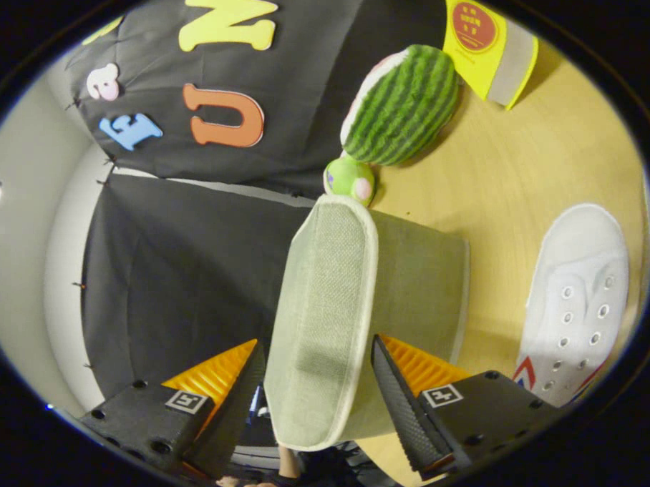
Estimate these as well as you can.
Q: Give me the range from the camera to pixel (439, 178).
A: about 30.2cm
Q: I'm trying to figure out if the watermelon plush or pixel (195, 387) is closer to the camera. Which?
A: pixel (195, 387)
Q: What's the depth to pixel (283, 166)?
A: about 82.9cm
